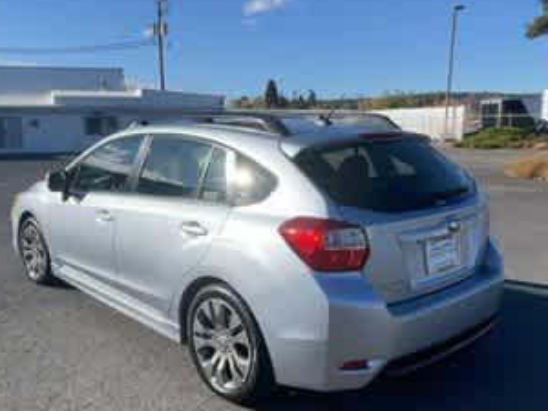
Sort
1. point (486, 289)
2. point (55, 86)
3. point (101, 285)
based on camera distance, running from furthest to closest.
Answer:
point (55, 86)
point (101, 285)
point (486, 289)

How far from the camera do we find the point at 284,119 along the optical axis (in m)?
3.65

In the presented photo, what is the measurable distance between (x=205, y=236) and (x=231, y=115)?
106 cm

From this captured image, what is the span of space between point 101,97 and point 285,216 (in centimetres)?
3172

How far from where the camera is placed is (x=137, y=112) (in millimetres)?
32586

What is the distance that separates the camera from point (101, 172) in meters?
4.30

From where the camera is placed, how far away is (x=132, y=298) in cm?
380

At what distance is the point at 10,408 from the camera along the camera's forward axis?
118 inches

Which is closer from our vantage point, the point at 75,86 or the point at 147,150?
the point at 147,150

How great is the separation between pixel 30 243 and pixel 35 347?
171 cm

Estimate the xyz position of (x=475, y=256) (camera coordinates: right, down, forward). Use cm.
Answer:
(122, 32, 352)

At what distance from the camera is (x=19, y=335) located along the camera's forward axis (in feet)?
13.3

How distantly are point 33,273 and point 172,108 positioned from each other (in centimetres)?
2966

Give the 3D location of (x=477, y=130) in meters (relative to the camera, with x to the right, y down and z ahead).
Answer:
(14.93, -5.52, 43.14)

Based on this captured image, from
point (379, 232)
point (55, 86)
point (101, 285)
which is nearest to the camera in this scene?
point (379, 232)

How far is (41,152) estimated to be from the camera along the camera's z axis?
3099 cm

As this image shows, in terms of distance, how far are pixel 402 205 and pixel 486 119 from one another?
43.9 meters

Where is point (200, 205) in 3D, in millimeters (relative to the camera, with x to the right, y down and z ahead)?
(-461, 1, 3325)

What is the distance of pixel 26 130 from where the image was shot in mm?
31009

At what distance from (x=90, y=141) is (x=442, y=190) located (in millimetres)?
31575

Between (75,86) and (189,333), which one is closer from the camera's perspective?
(189,333)

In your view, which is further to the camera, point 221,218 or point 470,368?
point 470,368

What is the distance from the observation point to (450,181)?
11.7ft
